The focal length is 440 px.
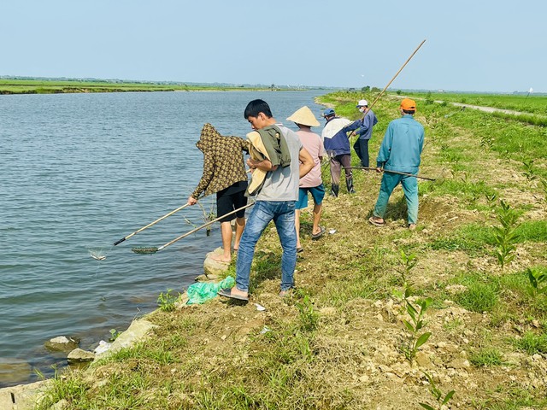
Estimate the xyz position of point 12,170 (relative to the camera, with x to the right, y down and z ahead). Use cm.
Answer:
(-1156, -153, 1945)

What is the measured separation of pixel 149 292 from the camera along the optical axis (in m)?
8.40

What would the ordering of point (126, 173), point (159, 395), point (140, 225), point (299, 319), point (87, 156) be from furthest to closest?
point (87, 156) > point (126, 173) > point (140, 225) > point (299, 319) > point (159, 395)

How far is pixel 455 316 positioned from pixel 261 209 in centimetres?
261

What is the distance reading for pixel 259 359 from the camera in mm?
4391

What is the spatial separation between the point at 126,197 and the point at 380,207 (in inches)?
393

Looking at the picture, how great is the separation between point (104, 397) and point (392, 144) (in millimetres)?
6215

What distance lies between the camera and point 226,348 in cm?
482

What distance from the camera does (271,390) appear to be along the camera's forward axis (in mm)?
3941

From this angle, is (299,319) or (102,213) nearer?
(299,319)

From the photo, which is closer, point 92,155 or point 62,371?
point 62,371

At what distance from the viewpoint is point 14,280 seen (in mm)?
8867

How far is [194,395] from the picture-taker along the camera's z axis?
4016 mm

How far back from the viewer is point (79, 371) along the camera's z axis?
475 cm

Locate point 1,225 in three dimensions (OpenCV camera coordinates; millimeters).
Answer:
(-7490, 576, 12086)

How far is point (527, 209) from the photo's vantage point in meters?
8.35

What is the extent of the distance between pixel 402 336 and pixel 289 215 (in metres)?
1.99

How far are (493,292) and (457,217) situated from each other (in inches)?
125

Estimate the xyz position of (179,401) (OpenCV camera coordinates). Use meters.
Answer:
(-0.86, 1.78, 3.99)

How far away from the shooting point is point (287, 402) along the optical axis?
3.82m

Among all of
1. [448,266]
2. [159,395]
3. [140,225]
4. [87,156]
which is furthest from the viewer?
[87,156]

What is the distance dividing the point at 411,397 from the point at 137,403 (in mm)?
2466
